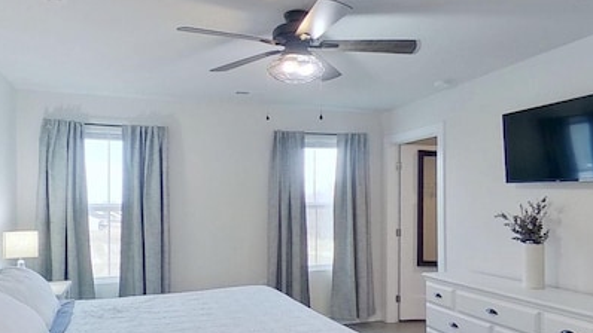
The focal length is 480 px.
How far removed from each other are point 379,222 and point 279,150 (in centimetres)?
143

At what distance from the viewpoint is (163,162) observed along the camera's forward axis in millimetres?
4705

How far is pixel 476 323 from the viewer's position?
131 inches

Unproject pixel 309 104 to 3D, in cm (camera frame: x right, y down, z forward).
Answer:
(14, -65, 523)

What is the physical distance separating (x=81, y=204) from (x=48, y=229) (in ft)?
1.16

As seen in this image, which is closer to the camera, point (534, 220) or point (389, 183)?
point (534, 220)

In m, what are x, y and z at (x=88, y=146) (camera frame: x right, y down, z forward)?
(-1.98, -0.18, 4.63)

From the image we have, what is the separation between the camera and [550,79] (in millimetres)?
3407

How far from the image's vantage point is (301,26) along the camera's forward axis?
2.44 m

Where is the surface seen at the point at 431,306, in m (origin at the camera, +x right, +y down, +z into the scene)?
(1.10, 1.16, 3.86)

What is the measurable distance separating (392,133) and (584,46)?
2435 mm

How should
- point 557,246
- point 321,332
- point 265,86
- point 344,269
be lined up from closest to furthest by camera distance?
point 321,332, point 557,246, point 265,86, point 344,269

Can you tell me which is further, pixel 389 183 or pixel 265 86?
pixel 389 183

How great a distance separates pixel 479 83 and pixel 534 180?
1103 mm

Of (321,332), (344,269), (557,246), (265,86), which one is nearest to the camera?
(321,332)

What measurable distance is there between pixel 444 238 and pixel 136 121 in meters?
3.17

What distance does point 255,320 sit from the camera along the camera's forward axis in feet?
8.92

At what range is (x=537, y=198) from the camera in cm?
345

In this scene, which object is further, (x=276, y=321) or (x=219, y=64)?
(x=219, y=64)

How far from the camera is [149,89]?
450cm

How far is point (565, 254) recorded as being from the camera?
10.5 feet

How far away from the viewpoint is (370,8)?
8.67ft

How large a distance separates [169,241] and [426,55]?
9.57 ft
